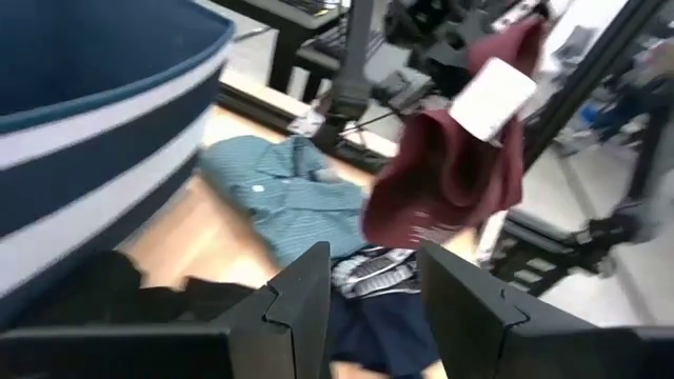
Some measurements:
From the wrist camera view, is the navy cloth at [380, 335] on the gripper's left side? (Y/N)

N.

Can you tell how far the navy cloth at [380, 335] is from the camera, in mm? A rough figure will do.

422

In the wrist camera's image, what's the vertical gap between the navy cloth at [380, 335] and the gripper's pointing direction, in mm? A rough figure will do.

255 down

